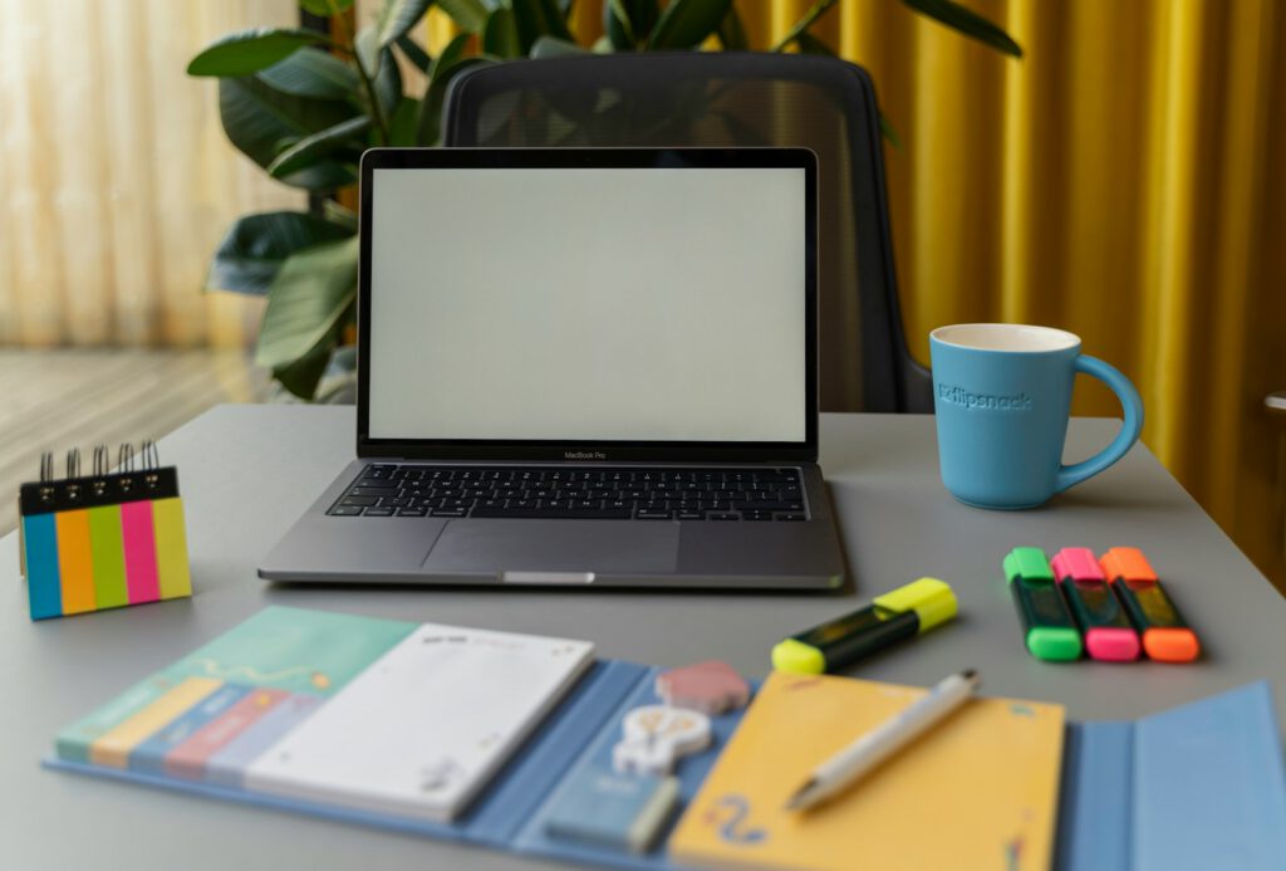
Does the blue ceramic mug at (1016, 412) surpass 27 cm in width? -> no
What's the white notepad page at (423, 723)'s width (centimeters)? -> roughly 7.3 cm
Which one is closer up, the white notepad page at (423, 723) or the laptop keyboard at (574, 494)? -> The white notepad page, it seems.
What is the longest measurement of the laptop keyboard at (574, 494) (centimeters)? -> Approximately 26.5 cm.
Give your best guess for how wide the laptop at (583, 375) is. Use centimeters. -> Best guess: 27.2 cm.
